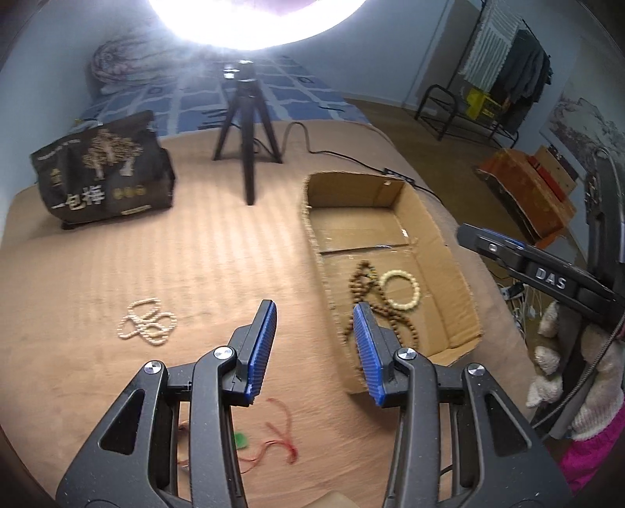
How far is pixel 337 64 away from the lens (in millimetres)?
1337

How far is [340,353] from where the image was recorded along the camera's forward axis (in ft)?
0.679

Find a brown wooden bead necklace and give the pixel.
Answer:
[374,301]

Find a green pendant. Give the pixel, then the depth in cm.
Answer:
[241, 441], 16.9 cm

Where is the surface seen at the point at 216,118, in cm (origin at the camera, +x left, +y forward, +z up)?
(24.1, 50.1, 31.9)

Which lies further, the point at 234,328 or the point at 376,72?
the point at 376,72

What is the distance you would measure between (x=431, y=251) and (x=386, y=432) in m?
0.242

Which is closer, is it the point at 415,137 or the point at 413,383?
the point at 413,383

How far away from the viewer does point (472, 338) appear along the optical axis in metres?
0.226

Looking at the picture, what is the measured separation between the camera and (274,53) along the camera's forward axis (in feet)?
3.619

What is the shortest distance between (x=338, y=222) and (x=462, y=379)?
29.3cm

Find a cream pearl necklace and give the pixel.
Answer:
(146, 326)

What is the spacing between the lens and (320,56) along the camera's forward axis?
4.117 feet

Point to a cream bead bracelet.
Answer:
(402, 289)

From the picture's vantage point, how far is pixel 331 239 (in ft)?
1.057

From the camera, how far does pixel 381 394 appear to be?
0.207 ft

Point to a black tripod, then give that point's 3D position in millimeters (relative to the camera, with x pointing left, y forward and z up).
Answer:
(245, 129), at (91, 289, 158)

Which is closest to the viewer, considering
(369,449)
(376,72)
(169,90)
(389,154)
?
(369,449)

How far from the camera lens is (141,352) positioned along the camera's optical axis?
19.3 centimetres

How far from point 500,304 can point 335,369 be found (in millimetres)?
333

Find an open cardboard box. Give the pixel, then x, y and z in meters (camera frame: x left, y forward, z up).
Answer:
(425, 218), at (-0.160, 0.317, 0.040)

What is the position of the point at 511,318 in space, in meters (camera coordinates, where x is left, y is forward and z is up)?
(-0.371, 0.321, -0.134)

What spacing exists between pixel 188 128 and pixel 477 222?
1273 mm
